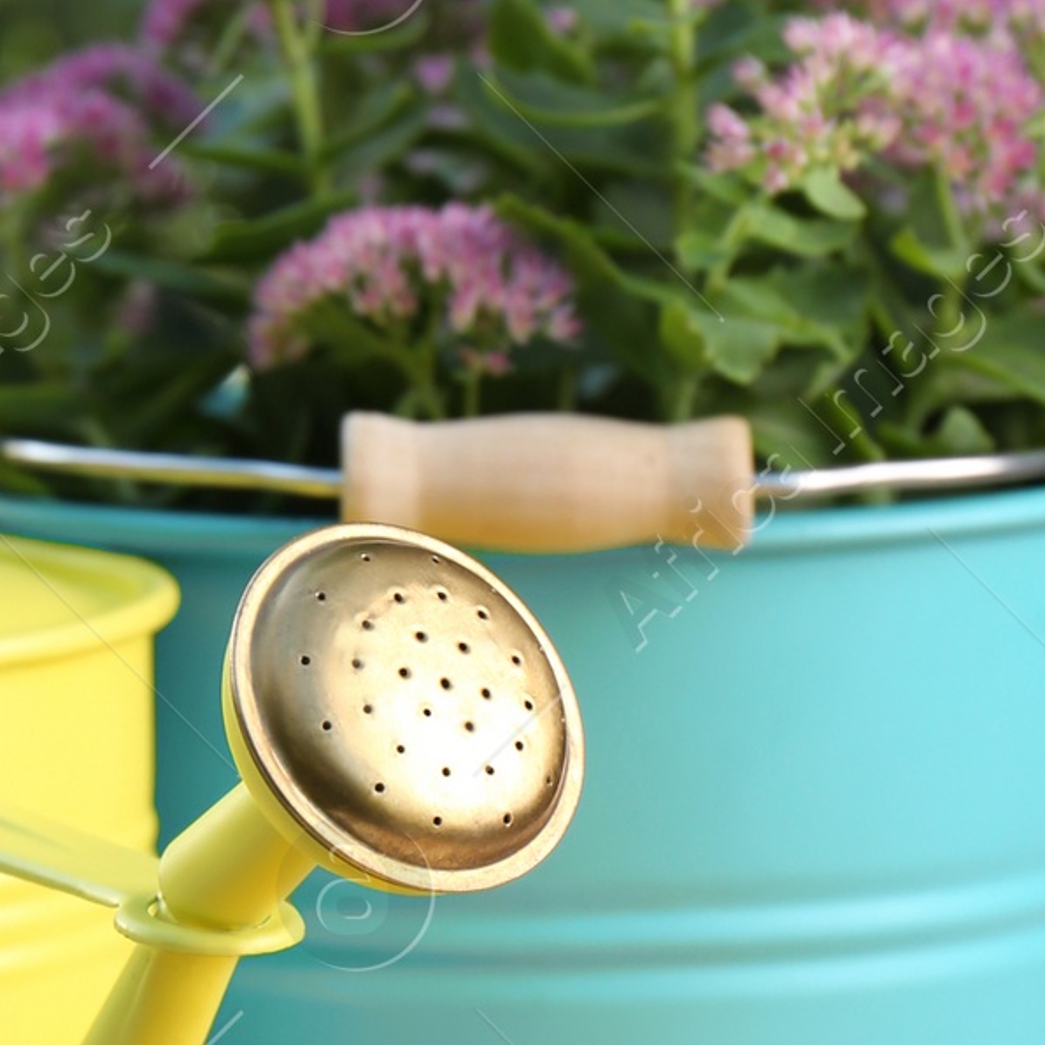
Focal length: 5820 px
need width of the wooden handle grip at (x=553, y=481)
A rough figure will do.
The wooden handle grip at (x=553, y=481): about 0.02 m.

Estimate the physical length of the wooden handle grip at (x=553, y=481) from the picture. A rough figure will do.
around 0.06 m

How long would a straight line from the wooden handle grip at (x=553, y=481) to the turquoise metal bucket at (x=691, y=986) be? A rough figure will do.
I get 0.09 m.

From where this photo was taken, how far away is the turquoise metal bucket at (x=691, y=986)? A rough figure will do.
The turquoise metal bucket at (x=691, y=986) sits about 0.87 m away.

